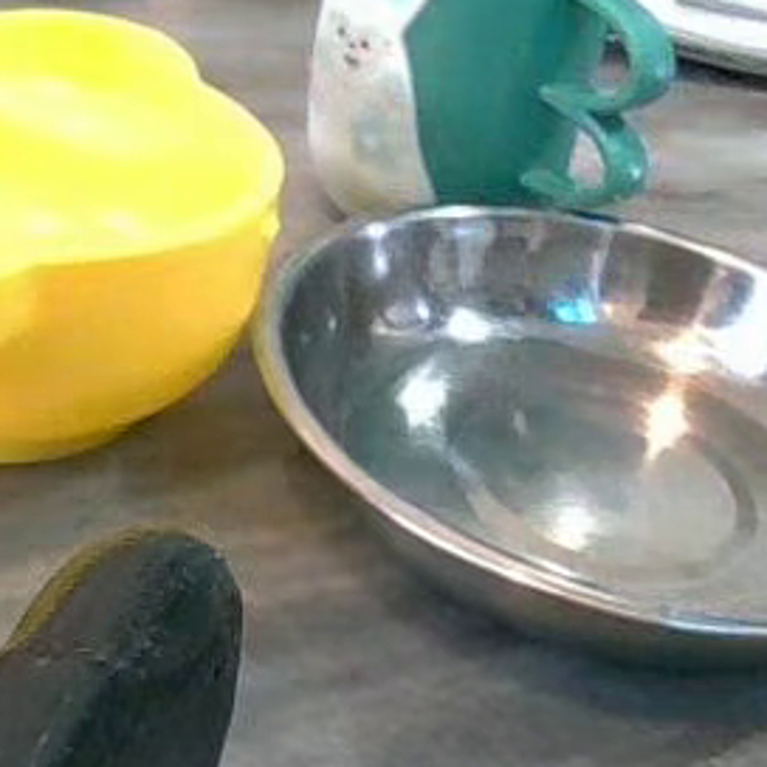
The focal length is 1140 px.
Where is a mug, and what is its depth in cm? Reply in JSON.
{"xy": [472, 9], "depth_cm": 28.0}
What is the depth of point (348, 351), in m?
0.252
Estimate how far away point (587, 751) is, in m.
0.201
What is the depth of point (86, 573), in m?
0.087
